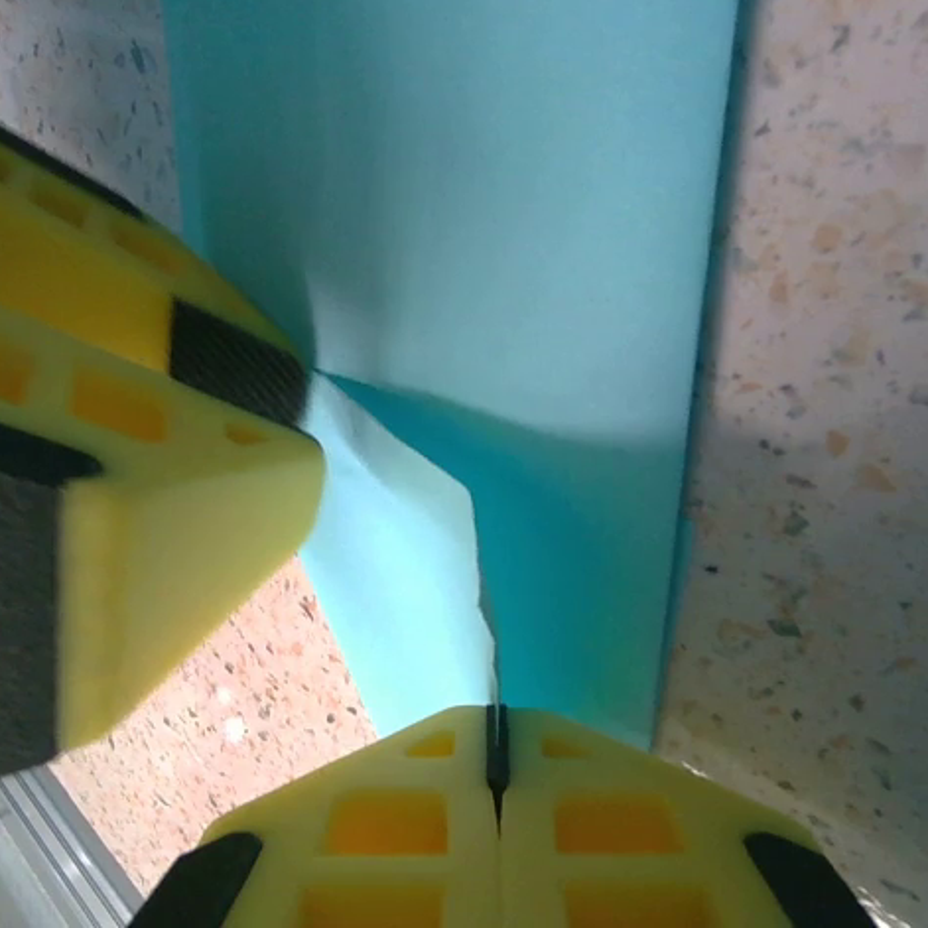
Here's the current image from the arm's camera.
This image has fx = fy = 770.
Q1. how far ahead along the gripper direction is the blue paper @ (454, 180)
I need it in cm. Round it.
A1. 3

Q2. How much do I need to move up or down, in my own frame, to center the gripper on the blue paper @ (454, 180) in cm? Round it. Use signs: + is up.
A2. 6

